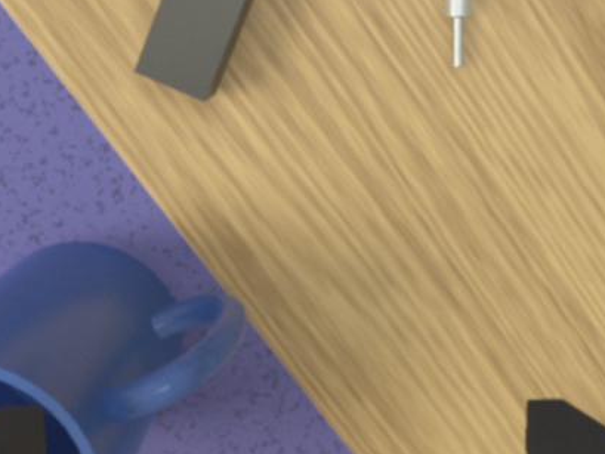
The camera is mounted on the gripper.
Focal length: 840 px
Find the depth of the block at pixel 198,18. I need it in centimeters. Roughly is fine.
27 centimeters
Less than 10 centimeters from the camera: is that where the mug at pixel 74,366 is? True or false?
False
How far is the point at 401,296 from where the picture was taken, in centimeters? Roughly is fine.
32 centimeters
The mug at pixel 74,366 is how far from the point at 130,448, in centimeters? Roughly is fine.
3 centimeters
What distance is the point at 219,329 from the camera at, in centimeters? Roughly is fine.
25 centimeters
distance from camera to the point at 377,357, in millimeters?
327 millimeters
